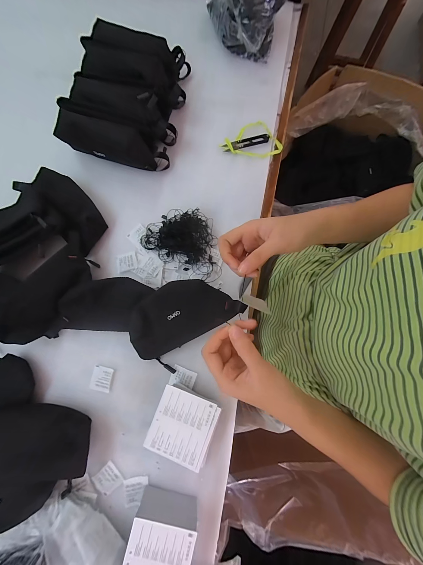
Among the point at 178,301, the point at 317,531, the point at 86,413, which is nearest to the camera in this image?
the point at 178,301

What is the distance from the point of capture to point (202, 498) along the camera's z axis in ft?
1.20

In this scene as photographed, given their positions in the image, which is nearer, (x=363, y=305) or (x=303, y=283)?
(x=363, y=305)

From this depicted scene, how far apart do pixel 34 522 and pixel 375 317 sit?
56.2 centimetres

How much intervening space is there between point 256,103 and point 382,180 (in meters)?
0.74

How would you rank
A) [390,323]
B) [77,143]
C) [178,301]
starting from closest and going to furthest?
[390,323] < [178,301] < [77,143]

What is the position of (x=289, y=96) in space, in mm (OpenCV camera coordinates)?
(188, -446, 520)

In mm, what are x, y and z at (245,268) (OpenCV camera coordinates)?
(40, -17, 256)

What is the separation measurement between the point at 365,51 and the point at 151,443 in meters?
1.97

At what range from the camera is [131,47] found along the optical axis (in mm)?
426

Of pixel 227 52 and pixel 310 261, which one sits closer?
pixel 310 261

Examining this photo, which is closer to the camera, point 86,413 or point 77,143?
point 86,413

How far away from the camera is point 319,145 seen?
2.775ft

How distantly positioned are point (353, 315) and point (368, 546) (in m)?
0.63

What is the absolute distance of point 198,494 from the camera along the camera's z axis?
1.199ft

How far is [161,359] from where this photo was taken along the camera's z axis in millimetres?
391

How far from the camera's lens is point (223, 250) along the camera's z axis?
0.889 ft

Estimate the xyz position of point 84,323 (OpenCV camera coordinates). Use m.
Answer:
(-0.228, 0.073, 0.390)

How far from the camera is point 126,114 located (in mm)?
406

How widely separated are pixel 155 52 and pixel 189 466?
2.466ft

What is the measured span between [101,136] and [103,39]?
22.9cm

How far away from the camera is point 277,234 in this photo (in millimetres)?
256

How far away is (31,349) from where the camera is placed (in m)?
0.40
